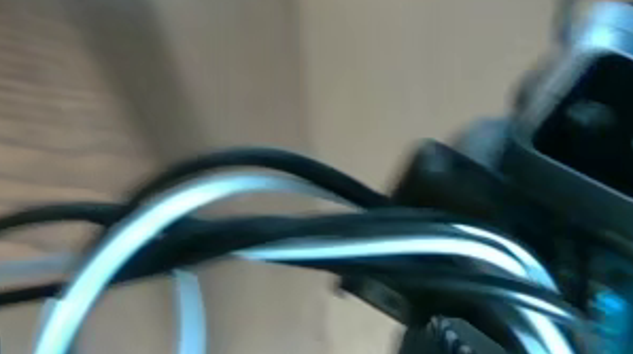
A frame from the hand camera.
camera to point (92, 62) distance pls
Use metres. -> ~0.415 metres
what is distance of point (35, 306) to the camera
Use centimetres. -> ~33.7 centimetres
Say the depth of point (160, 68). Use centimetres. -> ~52.1 centimetres
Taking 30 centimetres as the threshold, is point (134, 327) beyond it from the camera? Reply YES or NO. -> YES
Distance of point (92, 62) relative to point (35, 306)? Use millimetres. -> ~158 millimetres
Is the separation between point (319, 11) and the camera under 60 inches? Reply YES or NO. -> YES
